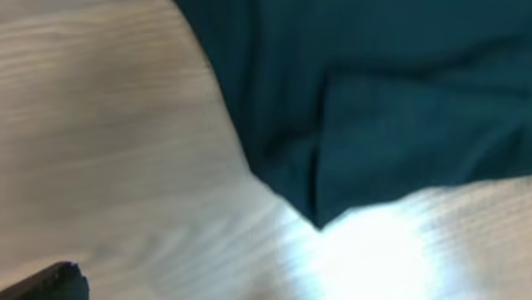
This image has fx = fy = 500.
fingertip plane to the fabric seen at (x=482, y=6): 28.1 cm.
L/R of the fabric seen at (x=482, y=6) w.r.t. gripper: Right.
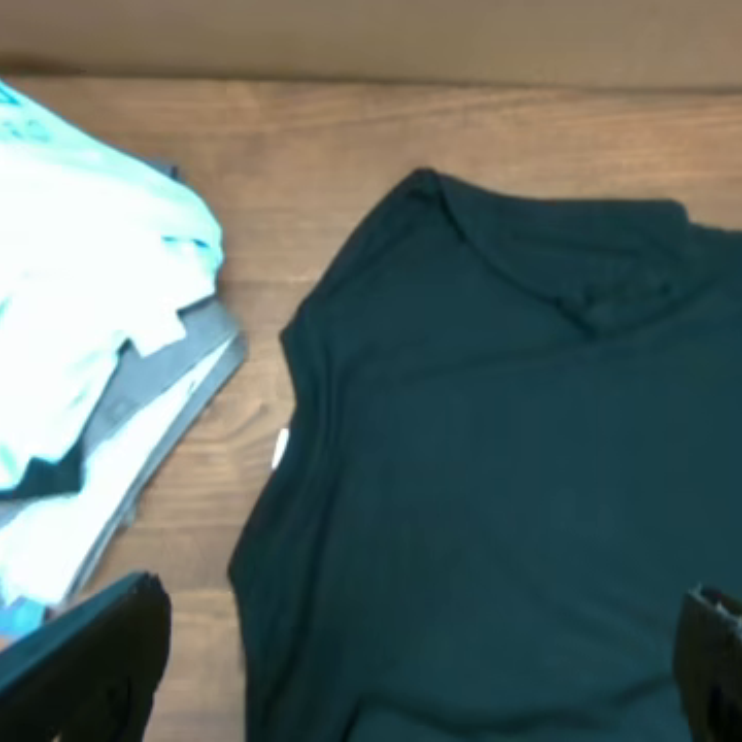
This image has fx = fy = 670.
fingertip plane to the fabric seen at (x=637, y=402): 36.1 cm.
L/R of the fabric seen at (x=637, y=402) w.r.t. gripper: Right.
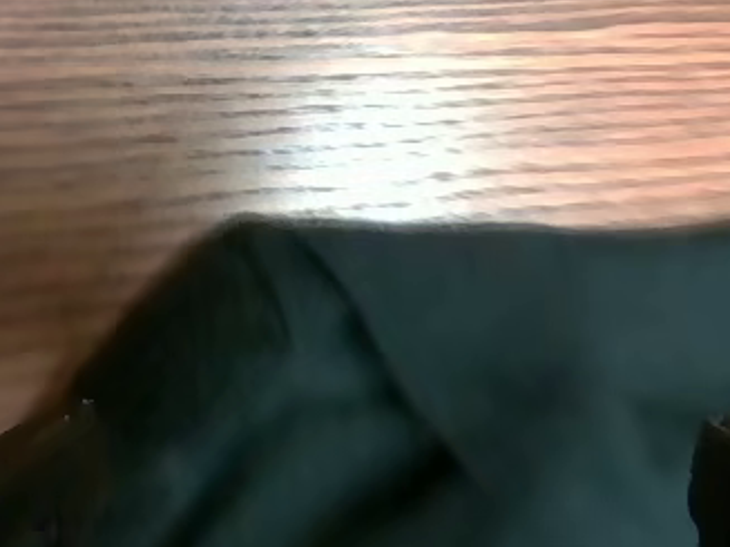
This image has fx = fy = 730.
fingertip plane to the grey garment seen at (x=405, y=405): 3.3 cm.
